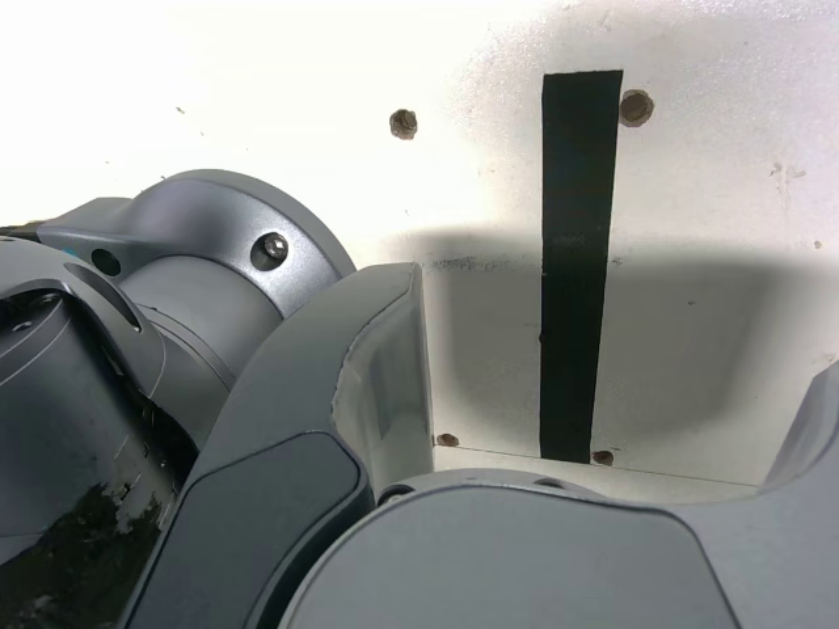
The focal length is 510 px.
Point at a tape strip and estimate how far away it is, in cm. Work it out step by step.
Pixel: (578, 261)
Edges: (541, 262), (605, 267)
Size in pixels = sqrt((605 - 541)^2 + (267 - 262)^2) = 64 px
Physical size ≈ 2.0 cm
Distance from the camera = focal length * physical size / size in pixels = 510 * 2.0 / 64 = 15.9 cm
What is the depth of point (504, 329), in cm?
18.7
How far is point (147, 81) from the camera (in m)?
0.169
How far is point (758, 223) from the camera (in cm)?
14.4
